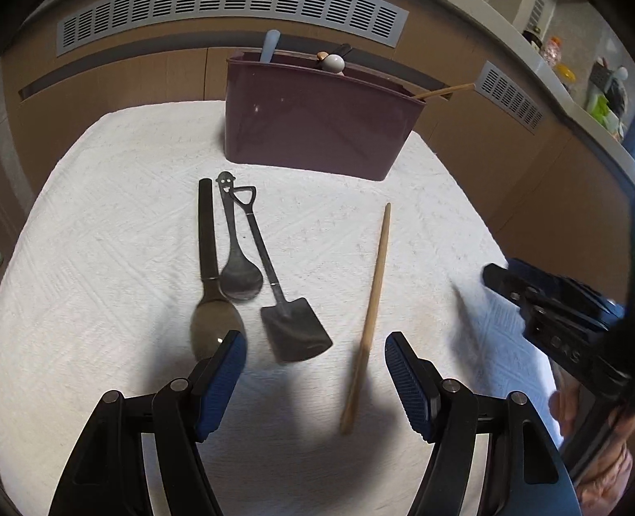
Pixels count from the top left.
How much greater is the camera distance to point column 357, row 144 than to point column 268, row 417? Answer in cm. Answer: 11.5
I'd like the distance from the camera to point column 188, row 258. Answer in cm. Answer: 15.5
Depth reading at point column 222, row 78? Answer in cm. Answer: 30.3
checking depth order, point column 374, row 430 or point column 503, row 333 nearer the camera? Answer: point column 374, row 430
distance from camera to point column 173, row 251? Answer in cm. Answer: 15.4
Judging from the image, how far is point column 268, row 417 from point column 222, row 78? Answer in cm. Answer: 43.0
